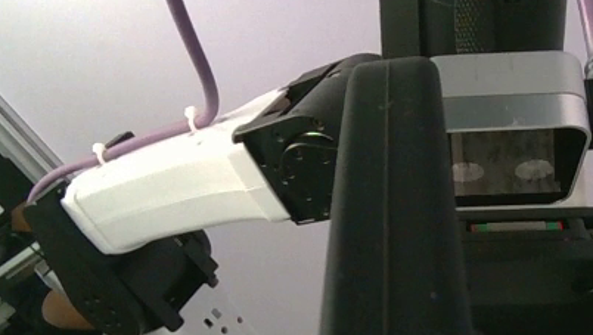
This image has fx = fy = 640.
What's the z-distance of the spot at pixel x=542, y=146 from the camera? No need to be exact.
0.15 m
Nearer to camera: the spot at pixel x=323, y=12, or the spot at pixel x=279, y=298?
the spot at pixel x=323, y=12
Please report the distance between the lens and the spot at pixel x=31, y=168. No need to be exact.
0.87 m
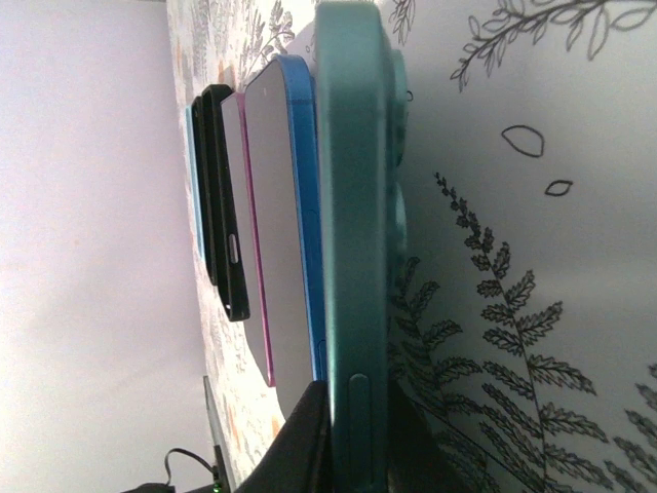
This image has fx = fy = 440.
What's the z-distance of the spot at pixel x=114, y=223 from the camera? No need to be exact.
0.81 m
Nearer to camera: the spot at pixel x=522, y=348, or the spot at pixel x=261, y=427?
the spot at pixel x=522, y=348
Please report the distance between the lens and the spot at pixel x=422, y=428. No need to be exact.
0.07 m
